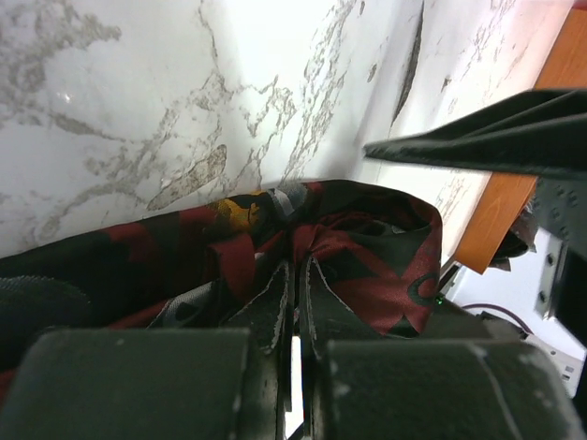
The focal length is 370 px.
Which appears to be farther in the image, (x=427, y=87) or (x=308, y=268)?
(x=427, y=87)

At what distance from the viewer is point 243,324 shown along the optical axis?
0.08 m

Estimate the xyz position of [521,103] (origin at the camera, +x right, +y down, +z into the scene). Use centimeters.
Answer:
(9.4, -4.8, 14.8)

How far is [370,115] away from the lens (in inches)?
6.24

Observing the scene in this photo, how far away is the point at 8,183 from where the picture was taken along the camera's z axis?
0.07m

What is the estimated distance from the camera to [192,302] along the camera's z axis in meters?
0.10

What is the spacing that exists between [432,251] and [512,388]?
0.368 ft

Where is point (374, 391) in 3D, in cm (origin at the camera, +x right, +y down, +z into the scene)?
(0.7, 1.5, 3.1)

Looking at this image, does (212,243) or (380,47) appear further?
(380,47)

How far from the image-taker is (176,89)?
8.5cm

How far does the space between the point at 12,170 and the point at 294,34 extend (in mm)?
77

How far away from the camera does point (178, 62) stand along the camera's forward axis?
82mm

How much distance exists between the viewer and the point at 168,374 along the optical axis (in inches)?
1.26

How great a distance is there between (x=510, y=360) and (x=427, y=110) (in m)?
0.20

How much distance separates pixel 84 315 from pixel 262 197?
0.203ft

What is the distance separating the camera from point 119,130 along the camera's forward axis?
0.262 ft

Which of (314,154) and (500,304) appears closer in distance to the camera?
(314,154)
